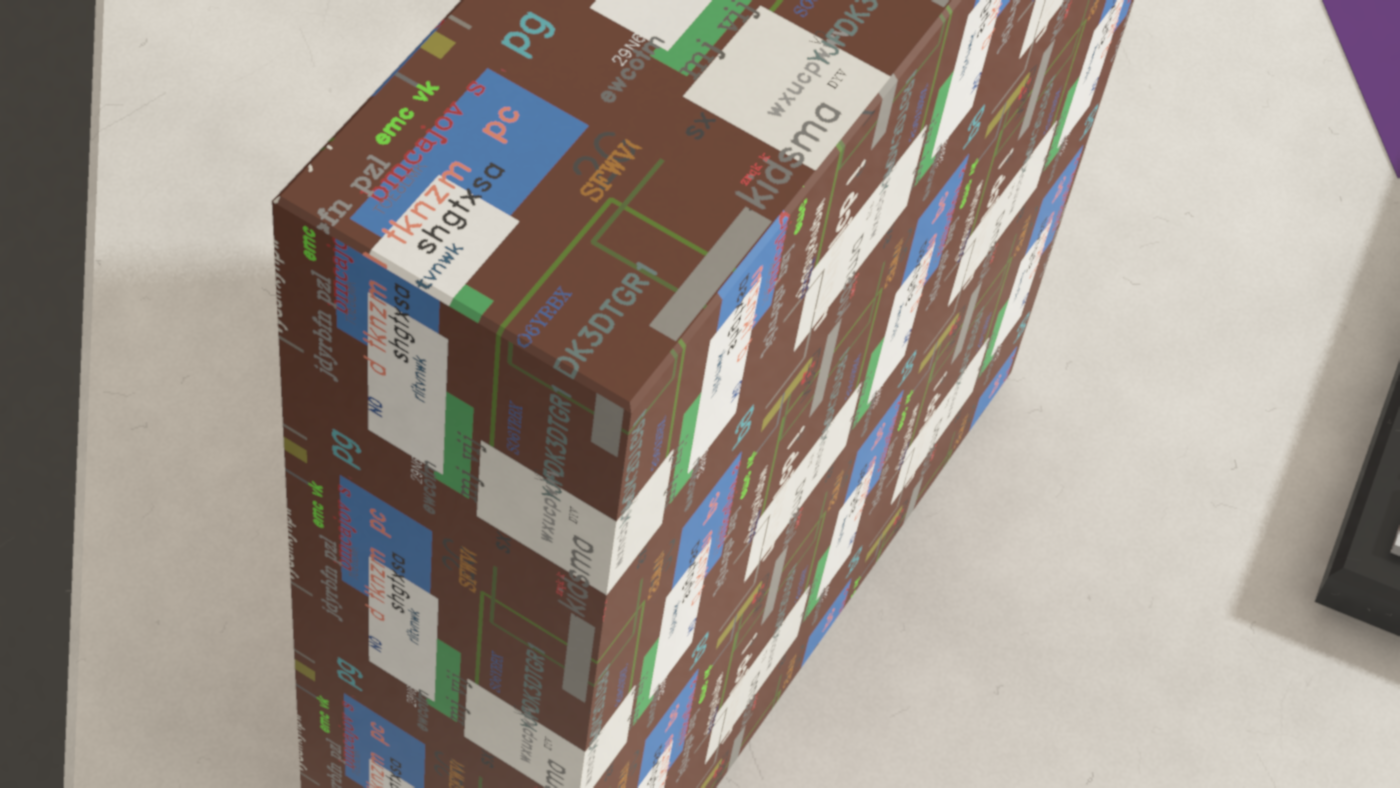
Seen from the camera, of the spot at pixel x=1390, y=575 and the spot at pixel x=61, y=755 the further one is the spot at pixel x=61, y=755.
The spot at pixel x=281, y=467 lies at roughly 57.0 cm from the camera.
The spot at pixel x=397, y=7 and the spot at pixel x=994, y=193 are 20.1 cm apart.
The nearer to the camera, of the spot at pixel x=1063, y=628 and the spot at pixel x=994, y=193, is the spot at pixel x=994, y=193.
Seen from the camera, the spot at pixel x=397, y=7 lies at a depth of 63.6 cm.
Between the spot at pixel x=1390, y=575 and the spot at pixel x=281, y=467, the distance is 21.6 cm.
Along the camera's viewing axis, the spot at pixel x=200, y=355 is 58.2 cm out.
